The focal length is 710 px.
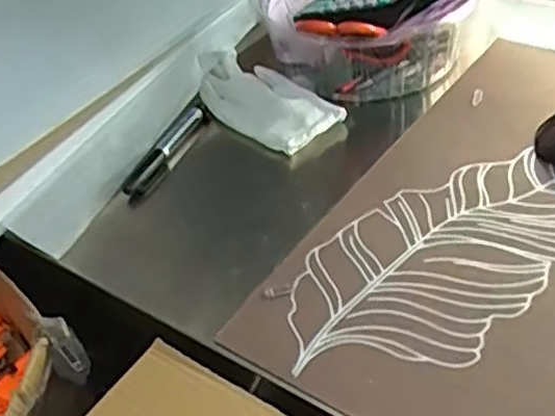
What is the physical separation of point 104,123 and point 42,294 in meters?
0.167

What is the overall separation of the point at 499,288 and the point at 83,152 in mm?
377

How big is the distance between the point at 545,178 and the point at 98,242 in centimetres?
39.7

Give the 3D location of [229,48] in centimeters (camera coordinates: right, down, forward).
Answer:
(-5.3, -17.6, 78.2)

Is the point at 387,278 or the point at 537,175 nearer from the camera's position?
the point at 387,278

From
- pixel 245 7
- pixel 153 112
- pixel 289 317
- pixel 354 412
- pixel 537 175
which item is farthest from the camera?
pixel 245 7

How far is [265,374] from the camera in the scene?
48.4cm

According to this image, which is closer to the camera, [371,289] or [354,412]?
[354,412]

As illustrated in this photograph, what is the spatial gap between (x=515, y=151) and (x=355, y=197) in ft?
0.531

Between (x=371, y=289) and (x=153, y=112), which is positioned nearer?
(x=371, y=289)

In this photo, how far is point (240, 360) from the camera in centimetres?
49.4

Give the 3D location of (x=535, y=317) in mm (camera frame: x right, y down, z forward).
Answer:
(181, 77, 495)

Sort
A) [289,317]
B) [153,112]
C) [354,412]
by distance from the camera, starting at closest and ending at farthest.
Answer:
[354,412] → [289,317] → [153,112]

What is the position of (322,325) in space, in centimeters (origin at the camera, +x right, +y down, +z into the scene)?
(3.2, 8.5, 51.3)

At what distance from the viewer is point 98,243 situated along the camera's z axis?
2.109ft

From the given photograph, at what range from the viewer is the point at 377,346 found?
484mm

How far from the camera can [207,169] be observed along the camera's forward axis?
69.3 cm

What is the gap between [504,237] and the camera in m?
0.560

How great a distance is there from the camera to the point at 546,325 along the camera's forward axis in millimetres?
487

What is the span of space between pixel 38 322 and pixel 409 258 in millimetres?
293

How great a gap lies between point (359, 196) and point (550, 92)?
0.821 feet

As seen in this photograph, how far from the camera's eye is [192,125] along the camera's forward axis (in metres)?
0.722

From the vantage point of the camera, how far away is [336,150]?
70.4 centimetres
